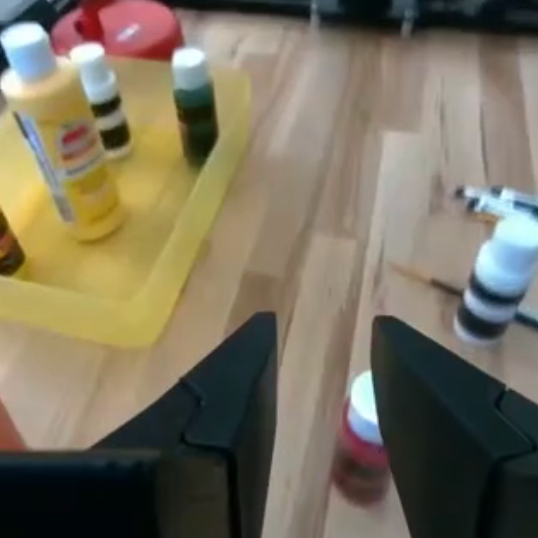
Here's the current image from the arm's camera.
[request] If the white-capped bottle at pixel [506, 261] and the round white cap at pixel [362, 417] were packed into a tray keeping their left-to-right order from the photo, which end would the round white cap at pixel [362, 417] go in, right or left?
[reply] Left.
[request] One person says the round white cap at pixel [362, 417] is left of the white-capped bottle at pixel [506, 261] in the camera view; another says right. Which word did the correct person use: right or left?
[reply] Left.
